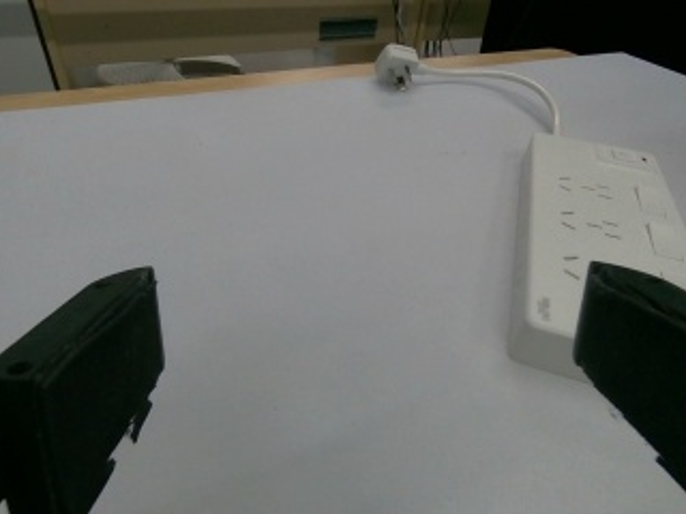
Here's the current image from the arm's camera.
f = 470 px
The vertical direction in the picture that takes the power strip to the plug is up.
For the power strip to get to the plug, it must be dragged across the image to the left.
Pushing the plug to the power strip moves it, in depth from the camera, closer
